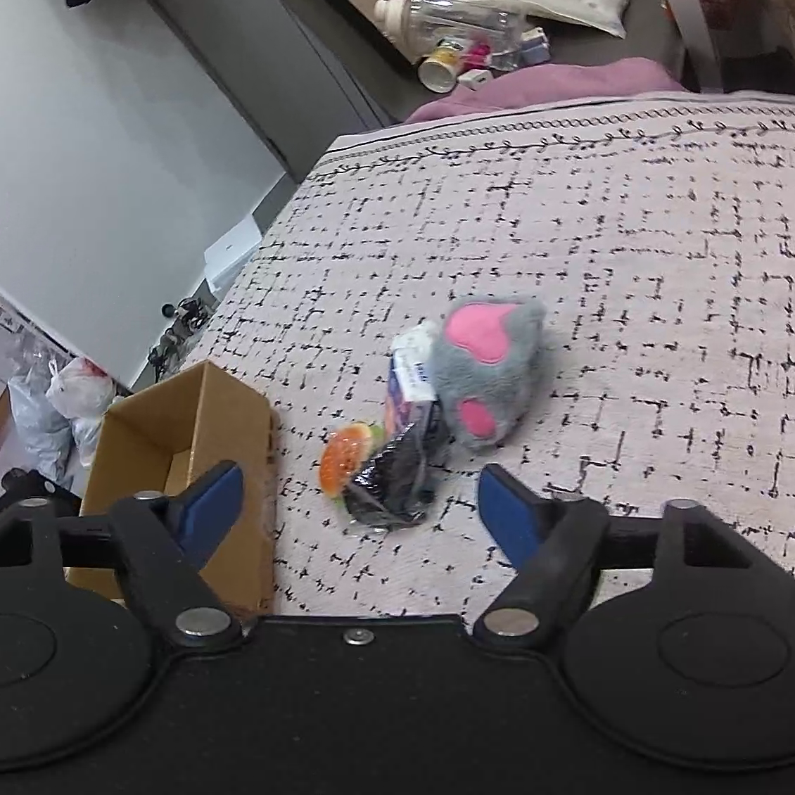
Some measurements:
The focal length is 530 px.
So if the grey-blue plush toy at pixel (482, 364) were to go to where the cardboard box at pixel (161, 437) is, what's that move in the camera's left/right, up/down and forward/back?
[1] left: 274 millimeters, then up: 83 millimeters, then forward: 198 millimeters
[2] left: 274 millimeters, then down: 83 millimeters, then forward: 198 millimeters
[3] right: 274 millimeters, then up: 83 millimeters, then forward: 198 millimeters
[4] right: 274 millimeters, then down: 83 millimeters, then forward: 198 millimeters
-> 2
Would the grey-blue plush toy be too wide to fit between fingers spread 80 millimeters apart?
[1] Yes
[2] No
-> 2
